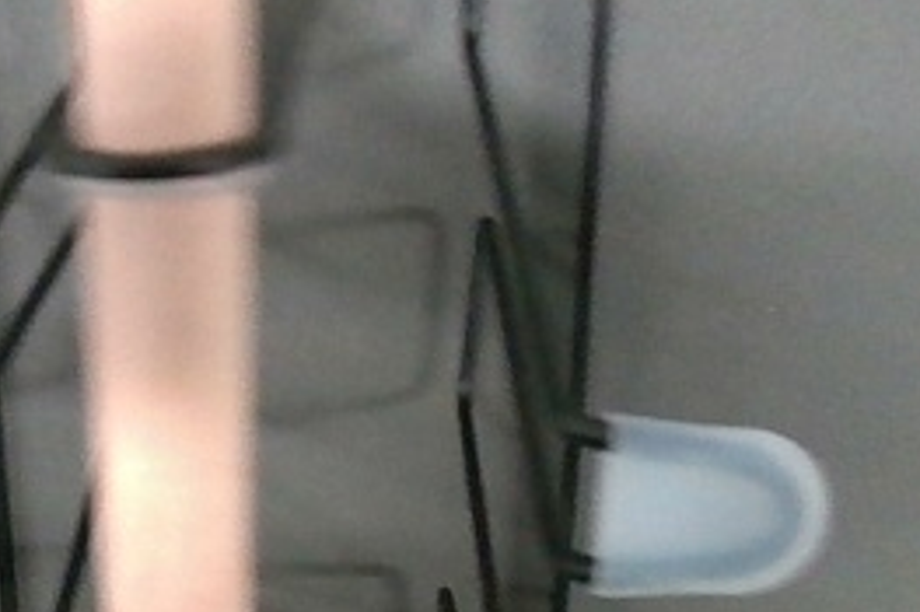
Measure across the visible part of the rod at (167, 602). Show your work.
Real size ≈ 1.5 cm
Opposite edges: (98, 604), (252, 600)
Apparent size = √((252 − 98)² + (604 − 600)²) = 154 px
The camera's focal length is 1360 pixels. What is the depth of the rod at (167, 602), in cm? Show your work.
Depth = focal length × real size ÷ apparent size = 1360 × 1.5 ÷ 154 = 13.2 cm
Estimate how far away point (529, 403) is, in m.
0.301
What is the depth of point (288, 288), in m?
0.295
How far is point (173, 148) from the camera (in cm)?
11.8
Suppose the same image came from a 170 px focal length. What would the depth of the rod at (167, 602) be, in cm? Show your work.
Depth = focal length × real size ÷ apparent size = 170 × 1.5 ÷ 154 = 1.7 cm
